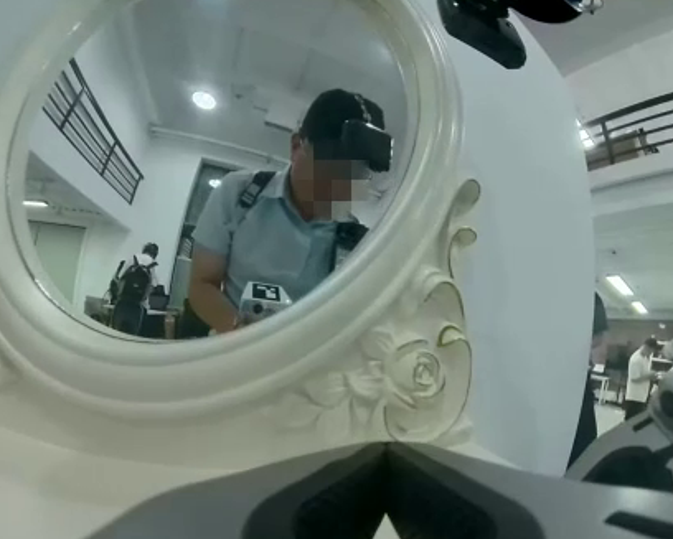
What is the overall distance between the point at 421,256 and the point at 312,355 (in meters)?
0.131

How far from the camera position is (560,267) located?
1.230ft

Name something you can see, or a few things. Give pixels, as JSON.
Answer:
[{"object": "mirror", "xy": [183, 150]}]

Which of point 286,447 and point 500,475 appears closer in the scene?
point 500,475

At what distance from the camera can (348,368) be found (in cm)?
19.9

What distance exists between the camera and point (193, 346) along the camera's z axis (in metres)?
0.160

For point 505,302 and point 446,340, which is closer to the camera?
point 446,340

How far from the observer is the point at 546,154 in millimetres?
415

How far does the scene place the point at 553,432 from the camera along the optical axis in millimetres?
323

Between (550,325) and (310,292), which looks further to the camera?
(550,325)

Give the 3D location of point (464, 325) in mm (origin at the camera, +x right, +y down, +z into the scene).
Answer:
(135, 57, 237)

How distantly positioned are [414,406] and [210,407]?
0.545 feet

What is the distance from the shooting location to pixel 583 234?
0.445 meters

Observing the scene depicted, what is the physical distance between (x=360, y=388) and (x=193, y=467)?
0.153m

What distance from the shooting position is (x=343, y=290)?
7.53 inches

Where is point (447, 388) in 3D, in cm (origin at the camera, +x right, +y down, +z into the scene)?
(11.5, 12.3, 22.2)

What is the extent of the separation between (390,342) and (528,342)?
0.281m

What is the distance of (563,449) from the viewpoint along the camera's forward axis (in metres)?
0.335
